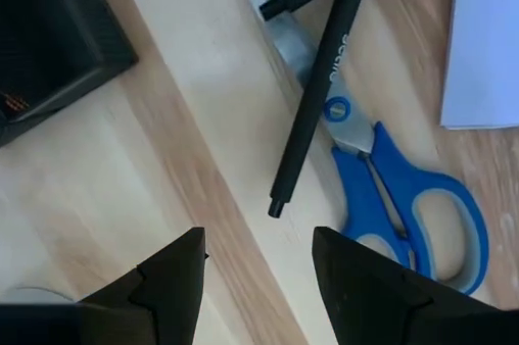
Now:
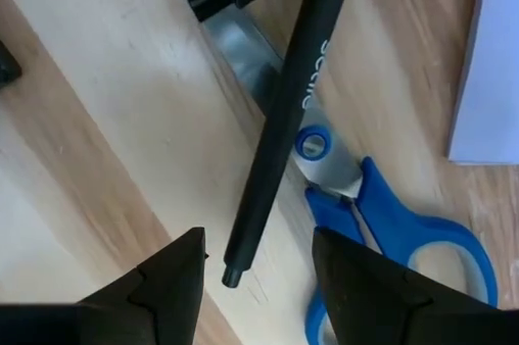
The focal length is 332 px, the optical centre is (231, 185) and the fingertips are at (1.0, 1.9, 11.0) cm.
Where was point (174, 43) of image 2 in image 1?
[243, 39]
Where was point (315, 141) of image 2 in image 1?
[338, 107]
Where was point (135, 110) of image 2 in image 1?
[212, 87]
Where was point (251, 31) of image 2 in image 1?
[296, 29]
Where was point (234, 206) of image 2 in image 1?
[278, 160]
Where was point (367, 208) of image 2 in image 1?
[378, 161]
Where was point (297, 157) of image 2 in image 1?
[325, 120]
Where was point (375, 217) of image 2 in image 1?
[385, 169]
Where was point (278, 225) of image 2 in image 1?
[310, 175]
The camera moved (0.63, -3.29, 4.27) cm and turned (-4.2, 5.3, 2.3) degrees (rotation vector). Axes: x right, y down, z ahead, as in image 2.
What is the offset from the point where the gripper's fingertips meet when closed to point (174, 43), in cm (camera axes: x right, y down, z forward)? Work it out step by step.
Match in image 1: (243, 39)
Lens distortion: small
Corrected for the turn = (243, 39) rotated by (4.2, -5.3, -2.3) degrees = (206, 9)
Parallax in y = 9 - 43 = -34 px
Pixels from centre = 9 - 185 = -176 px
Depth = (focal length * move down - pixels from centre * move ahead) / parallax = (332 * (-3.29) - (-176) * 4.27) / (-34) = (-1092.28 - (-751.52)) / (-34) = -340.76 / (-34) = 10.0 cm
Right of the camera = (x - centre x) * depth / focal length = (174 - 231) * 10.0 / 332 = -1.7 cm
Down from the camera = (y - centre y) * depth / focal length = (43 - 185) * 10.0 / 332 = -4.3 cm
Offset = (right, down, depth) - fingertips = (-1.7, -4.3, 10.0) - (1.0, 1.9, 11.0) = (-2.7, -6.2, -1.0) cm
Between the fingers? no
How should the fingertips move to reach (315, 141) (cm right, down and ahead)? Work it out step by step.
Match in image 1: (338, 107)
Lens distortion: small
Corrected for the turn = (338, 107) rotated by (4.2, -5.3, -2.3) degrees = (303, 79)
Parallax in y = 79 - 141 = -62 px
Pixels from centre = 79 - 185 = -106 px
Depth = (focal length * move down - pixels from centre * move ahead) / parallax = (332 * (-3.29) - (-106) * 4.27) / (-62) = (-1092.28 - (-452.62)) / (-62) = -639.66 / (-62) = 10.3 cm
Right of the camera = (x - centre x) * depth / focal length = (315 - 231) * 10.3 / 332 = 2.6 cm
Down from the camera = (y - centre y) * depth / focal length = (141 - 185) * 10.3 / 332 = -1.4 cm
Offset = (right, down, depth) - fingertips = (2.6, -1.4, 10.3) - (1.0, 1.9, 11.0) = (1.6, -3.3, -0.7) cm
Between the fingers? no
